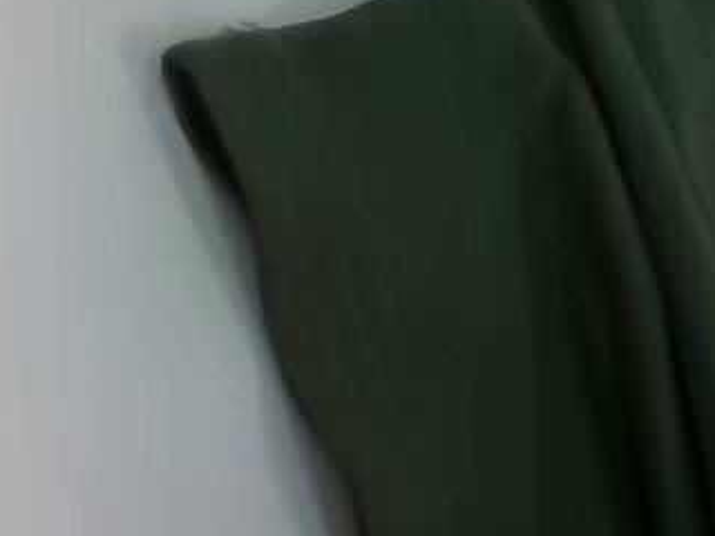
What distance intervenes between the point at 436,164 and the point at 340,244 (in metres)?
0.03

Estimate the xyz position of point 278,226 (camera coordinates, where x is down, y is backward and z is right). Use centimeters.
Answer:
(-0.7, -21.6, -1.3)

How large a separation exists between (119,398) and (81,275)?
18 mm

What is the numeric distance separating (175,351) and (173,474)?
1.8cm

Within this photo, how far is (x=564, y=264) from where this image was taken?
0.25 meters

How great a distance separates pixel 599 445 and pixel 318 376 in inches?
2.31

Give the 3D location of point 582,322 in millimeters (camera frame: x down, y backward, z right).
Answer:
(10, -248, 41)

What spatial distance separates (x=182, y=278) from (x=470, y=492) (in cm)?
5.8

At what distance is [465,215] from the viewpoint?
243 mm

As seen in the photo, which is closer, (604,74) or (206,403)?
(206,403)

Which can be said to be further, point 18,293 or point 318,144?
point 318,144

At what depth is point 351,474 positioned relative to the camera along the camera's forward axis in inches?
8.10

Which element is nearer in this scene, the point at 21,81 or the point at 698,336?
the point at 21,81

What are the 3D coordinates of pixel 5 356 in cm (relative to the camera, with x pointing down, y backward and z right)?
(1.1, -18.2, -4.6)

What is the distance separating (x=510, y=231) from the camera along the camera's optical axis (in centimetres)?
24.8

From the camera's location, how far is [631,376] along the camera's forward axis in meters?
0.24

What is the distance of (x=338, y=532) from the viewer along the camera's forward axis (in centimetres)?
20.2

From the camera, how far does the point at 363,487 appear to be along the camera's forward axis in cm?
20.6

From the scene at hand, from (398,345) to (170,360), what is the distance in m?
0.04

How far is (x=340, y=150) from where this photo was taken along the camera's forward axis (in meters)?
0.23

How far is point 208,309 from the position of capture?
0.668ft
